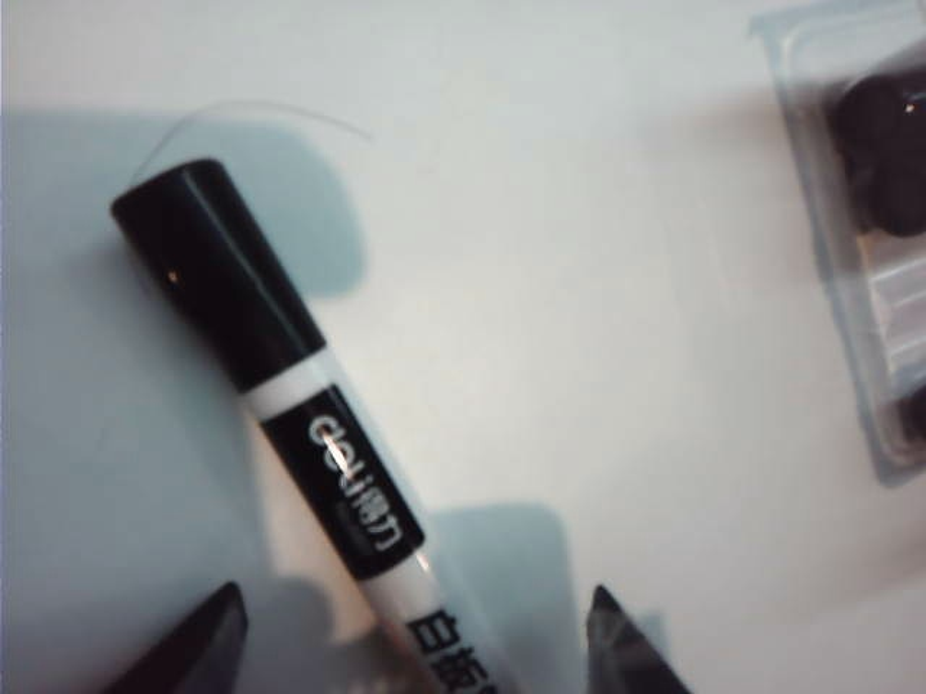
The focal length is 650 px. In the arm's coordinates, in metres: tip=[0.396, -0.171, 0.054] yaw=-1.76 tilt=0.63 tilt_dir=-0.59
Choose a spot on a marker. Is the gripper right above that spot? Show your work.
Marker: at (188, 223)
Spot straight below the gripper: (406, 602)
Error right in the image: about -0.033 m
Error up in the image: about 0.054 m
Image right, in the arm's axes = (cos(yaw), sin(yaw)) = (cos(-1.76), sin(-1.76)) = (-0.188, -0.982)
Image up, in the arm's axes = (-sin(yaw), cos(yaw)) = (0.982, -0.188)
Move = error right * image right + error up * image up = -0.033 * (-0.188, -0.982) + 0.054 * (0.982, -0.188) = (0.059, 0.022) m
Goal = tip + move = (0.396, -0.171) + (0.059, 0.022) = (0.455, -0.149) m
Distance to move = sqrt(0.059^2 + 0.022^2) = 0.063 m
Lined up (within 0.02 m)? 0.063 >= 0.02, so no
